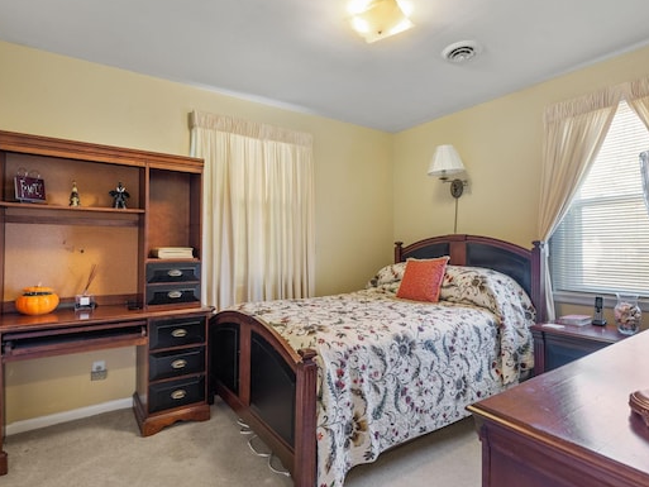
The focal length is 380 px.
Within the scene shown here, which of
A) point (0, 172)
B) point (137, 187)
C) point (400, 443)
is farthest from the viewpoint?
point (137, 187)

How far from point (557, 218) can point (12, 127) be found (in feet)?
13.1

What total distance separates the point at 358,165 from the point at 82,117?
261 cm

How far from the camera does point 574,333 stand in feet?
8.00

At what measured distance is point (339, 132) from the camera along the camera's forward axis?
4.18m

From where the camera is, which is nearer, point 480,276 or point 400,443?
point 400,443

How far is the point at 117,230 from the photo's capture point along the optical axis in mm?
3004

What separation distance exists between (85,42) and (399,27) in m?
2.10

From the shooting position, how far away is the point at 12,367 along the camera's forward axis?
8.57ft

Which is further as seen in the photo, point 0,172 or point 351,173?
point 351,173

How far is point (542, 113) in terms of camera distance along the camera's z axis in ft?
10.3

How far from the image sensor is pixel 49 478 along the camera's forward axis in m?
2.08

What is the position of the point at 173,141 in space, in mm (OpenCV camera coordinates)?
(-1247, -850, 3211)

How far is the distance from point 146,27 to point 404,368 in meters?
2.64

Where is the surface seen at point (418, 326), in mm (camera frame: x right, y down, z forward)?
(576, 512, 2311)

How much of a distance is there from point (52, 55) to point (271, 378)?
2.74 metres

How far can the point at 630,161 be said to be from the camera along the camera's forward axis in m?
2.69

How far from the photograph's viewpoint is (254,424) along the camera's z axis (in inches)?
89.2

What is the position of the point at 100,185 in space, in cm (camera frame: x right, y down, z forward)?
(-170, -44, 295)

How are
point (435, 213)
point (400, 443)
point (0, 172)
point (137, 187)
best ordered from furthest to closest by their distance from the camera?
point (435, 213)
point (137, 187)
point (0, 172)
point (400, 443)

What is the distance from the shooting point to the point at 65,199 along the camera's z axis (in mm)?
2806

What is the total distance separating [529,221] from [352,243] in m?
1.78

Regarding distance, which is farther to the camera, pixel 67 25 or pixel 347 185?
pixel 347 185
